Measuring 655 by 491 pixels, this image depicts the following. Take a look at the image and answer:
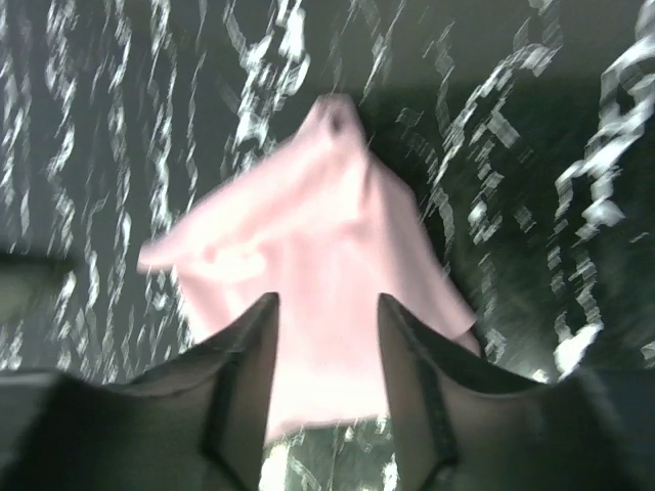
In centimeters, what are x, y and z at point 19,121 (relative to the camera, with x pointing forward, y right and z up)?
(45.5, -35.8, 14.8)

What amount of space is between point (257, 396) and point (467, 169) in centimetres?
17.1

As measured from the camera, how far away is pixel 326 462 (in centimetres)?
28.9

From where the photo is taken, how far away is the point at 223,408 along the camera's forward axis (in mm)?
68

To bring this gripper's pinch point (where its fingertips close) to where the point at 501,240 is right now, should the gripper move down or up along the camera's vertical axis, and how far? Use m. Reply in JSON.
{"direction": "up", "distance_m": 0.024}

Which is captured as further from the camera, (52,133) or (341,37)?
(52,133)

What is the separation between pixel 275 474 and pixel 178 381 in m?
0.290

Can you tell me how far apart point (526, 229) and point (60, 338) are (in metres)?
0.503

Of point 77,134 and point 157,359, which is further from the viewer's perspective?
point 77,134

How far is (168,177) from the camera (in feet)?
1.111

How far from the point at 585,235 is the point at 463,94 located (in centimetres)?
9.6

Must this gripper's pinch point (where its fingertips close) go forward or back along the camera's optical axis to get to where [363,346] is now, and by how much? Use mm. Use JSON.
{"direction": "forward", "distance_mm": 81}

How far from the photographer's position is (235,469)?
77 millimetres

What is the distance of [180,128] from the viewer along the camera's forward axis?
32.5 centimetres

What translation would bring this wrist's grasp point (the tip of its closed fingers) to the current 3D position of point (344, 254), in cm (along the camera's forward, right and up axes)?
(7.3, 0.9, 1.7)

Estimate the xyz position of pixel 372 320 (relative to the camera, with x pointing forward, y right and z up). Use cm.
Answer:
(22.5, 2.3, -4.0)

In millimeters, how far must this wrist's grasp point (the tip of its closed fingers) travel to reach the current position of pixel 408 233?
85

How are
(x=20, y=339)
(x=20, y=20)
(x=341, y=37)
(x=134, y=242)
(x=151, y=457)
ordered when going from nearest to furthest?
(x=151, y=457)
(x=341, y=37)
(x=134, y=242)
(x=20, y=20)
(x=20, y=339)

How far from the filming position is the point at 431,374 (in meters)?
0.075

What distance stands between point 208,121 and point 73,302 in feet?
0.922

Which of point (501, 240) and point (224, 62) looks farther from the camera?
point (224, 62)

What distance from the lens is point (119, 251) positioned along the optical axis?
15.20 inches

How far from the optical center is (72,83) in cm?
39.5

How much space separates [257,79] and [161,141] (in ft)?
0.370

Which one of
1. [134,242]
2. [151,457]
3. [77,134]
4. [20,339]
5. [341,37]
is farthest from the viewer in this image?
[20,339]

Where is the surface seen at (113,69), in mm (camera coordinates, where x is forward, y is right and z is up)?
(360, -199, 165)

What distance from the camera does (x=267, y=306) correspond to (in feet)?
0.418
